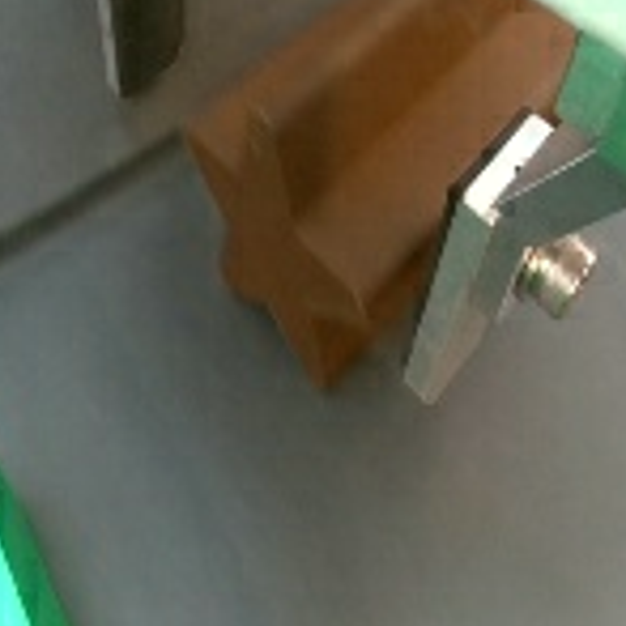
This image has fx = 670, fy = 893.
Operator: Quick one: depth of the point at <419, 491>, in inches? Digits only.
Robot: 5.7
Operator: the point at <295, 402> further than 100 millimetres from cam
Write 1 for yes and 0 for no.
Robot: 1
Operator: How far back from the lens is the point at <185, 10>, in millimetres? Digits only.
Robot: 184
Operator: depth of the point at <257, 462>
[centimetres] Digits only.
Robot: 14.6
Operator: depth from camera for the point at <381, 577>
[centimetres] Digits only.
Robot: 13.6
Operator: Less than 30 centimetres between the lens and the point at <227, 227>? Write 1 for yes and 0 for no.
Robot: 1
